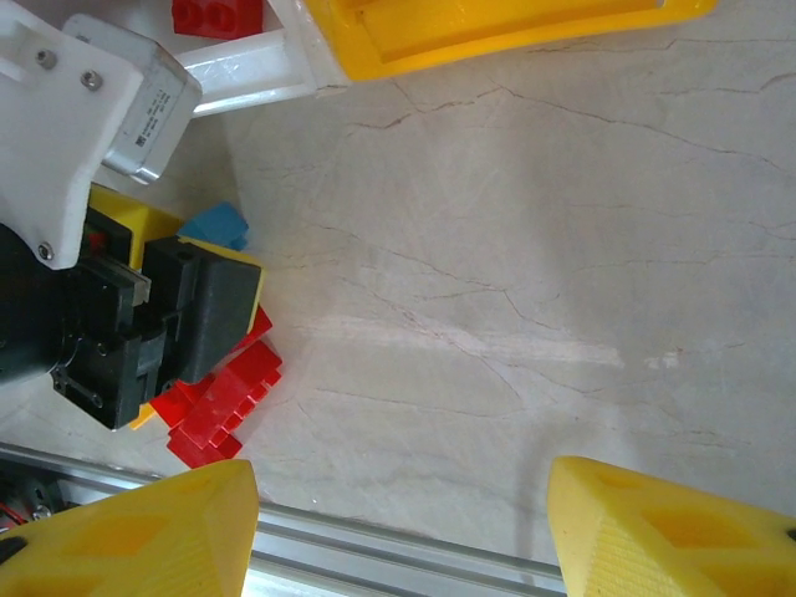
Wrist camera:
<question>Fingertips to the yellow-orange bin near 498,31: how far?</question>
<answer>approx. 14.4 cm</answer>
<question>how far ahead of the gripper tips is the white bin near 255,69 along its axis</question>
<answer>approx. 13.5 cm</answer>
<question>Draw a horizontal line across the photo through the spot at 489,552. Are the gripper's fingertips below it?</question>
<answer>no</answer>
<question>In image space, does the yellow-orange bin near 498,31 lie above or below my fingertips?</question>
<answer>above</answer>
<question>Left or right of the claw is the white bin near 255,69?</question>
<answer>left</answer>
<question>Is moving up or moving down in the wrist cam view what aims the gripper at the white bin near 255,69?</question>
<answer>up</answer>
